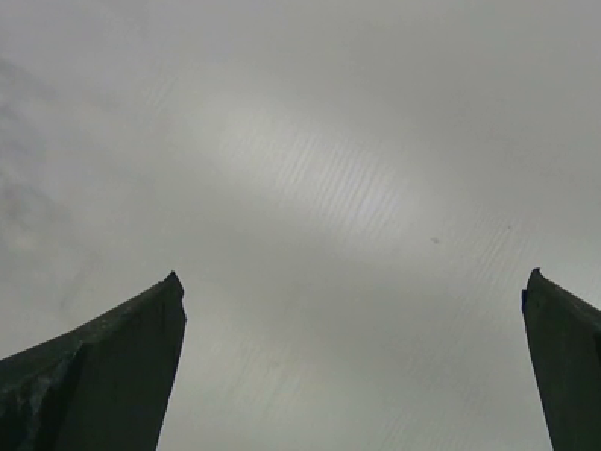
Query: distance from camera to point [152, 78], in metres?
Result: 0.555
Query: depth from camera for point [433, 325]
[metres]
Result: 0.445
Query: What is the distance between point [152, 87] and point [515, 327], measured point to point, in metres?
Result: 0.374
